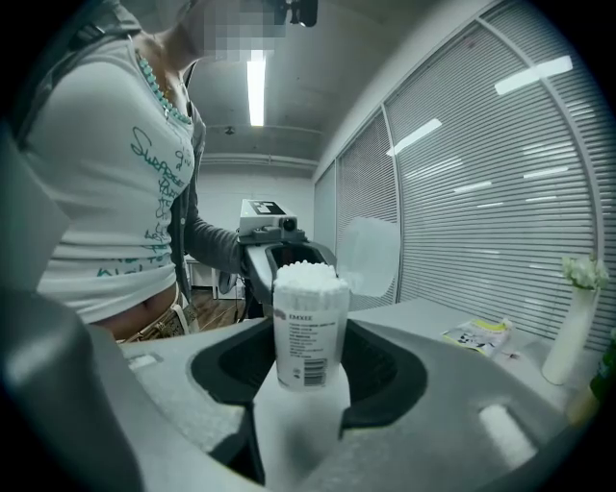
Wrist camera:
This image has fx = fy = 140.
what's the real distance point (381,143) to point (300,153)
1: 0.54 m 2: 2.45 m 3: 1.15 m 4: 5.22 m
2
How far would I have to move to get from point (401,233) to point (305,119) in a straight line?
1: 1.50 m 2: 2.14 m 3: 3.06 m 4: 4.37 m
3
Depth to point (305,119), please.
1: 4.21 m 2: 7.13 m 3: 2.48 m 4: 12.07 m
3
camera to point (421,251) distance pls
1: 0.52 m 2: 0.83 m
2
